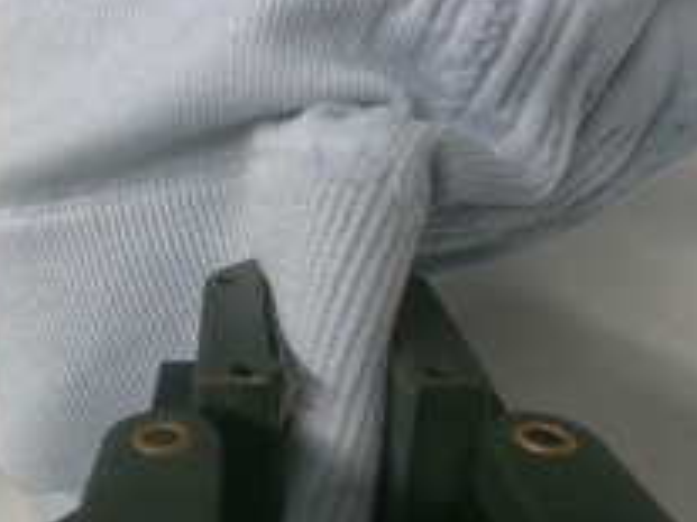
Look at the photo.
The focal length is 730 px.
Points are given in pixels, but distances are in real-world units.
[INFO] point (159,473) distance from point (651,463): 15 centimeters
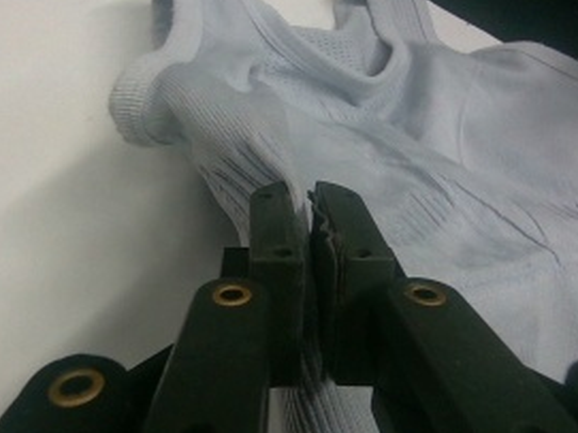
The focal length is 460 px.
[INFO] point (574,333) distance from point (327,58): 19 centimeters
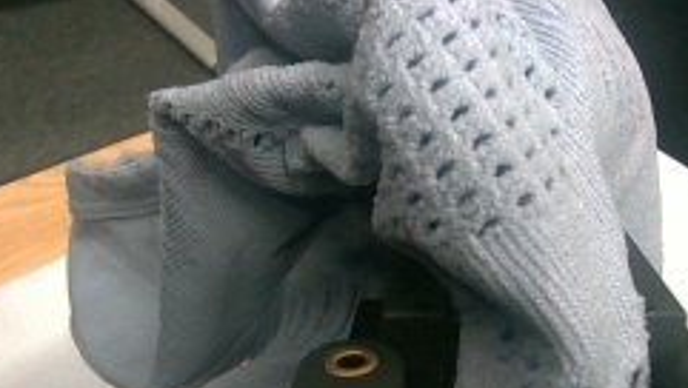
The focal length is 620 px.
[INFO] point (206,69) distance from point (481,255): 168 centimeters
